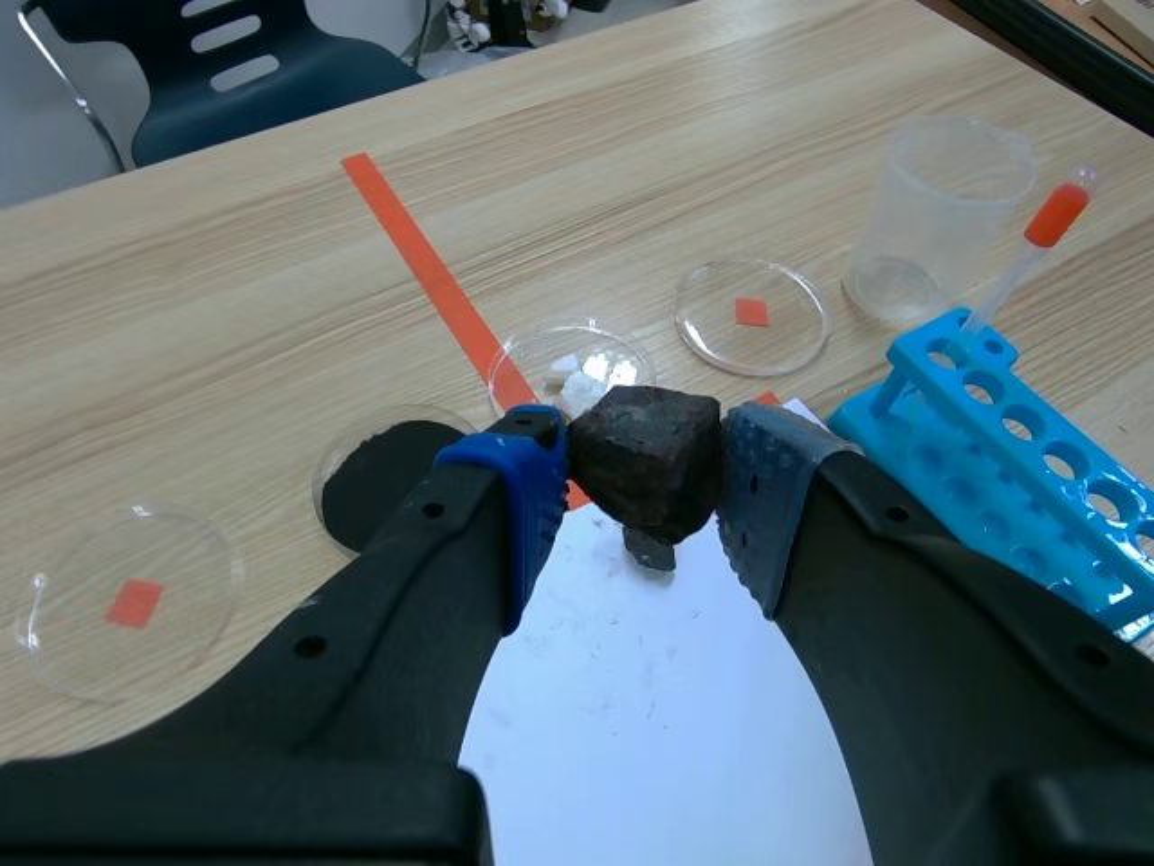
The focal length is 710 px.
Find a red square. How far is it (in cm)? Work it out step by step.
Pixel: (127, 598)
Opposite edges: (124, 624), (146, 579)
Apparent size = √((146 - 124)² + (624 - 579)²) = 50 px
Physical size ≈ 2.1 cm
Distance from the camera = focal length · physical size / apparent size = 710 · 2.1 / 50 = 29.8 cm
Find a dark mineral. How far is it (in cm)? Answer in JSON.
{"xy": [648, 453], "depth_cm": 13.3}
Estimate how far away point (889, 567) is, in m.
0.09
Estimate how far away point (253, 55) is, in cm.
106.5
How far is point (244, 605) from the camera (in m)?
0.32
